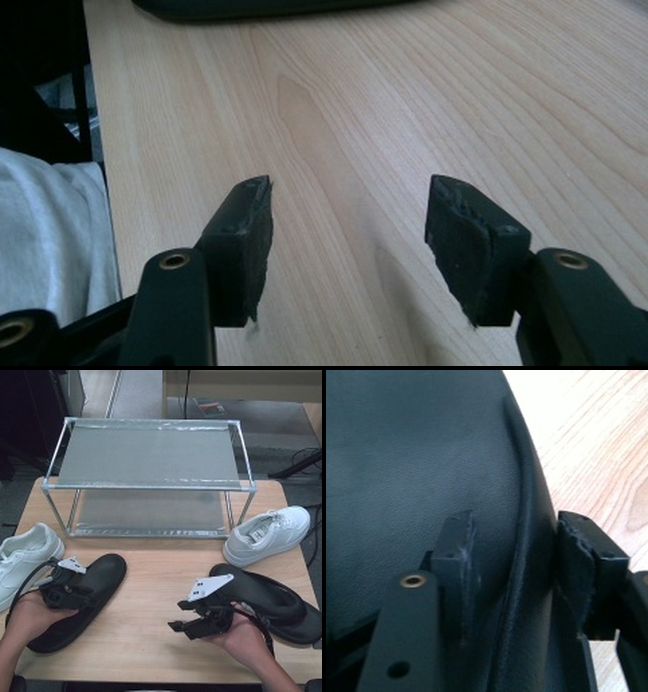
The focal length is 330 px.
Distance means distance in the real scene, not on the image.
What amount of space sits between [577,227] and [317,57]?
0.170m

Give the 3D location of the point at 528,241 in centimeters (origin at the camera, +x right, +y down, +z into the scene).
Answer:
(4.3, 1.2, 6.9)

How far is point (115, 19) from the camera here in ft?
0.925

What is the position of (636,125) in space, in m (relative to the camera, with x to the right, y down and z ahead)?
(0.150, -0.027, 0.159)

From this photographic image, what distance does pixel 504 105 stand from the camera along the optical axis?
176 millimetres

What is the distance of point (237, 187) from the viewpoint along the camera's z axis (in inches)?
3.63

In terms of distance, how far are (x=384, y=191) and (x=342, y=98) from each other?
0.215 ft

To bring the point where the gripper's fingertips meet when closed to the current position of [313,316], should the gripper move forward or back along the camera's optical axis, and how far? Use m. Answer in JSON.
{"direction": "forward", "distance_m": 0.035}

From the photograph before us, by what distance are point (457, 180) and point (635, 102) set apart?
141 mm

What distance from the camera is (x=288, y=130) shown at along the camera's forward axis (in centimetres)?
19.5

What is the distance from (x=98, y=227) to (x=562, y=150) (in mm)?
270

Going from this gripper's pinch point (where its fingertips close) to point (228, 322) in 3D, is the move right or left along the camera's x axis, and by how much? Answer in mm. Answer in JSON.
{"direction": "left", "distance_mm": 30}

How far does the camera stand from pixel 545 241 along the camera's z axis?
0.471ft

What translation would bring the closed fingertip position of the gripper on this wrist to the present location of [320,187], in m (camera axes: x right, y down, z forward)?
(-0.010, -0.004, 0.063)

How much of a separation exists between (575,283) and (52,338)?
3.58 inches

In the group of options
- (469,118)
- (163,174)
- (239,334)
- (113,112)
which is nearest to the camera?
(239,334)

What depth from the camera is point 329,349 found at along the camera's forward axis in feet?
0.461

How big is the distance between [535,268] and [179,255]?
73 millimetres

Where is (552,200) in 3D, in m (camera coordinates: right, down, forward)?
(0.105, 0.008, 0.151)

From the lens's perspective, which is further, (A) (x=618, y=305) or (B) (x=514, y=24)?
(B) (x=514, y=24)

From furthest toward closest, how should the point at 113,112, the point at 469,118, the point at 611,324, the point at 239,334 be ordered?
the point at 113,112
the point at 469,118
the point at 239,334
the point at 611,324

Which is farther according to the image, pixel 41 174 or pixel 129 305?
pixel 41 174

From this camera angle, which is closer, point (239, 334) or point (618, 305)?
point (618, 305)

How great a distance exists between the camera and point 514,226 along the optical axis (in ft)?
0.233

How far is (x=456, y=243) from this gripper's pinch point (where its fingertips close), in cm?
3.9

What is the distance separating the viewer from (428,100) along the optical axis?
0.613 feet

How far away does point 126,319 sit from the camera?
0.216 ft
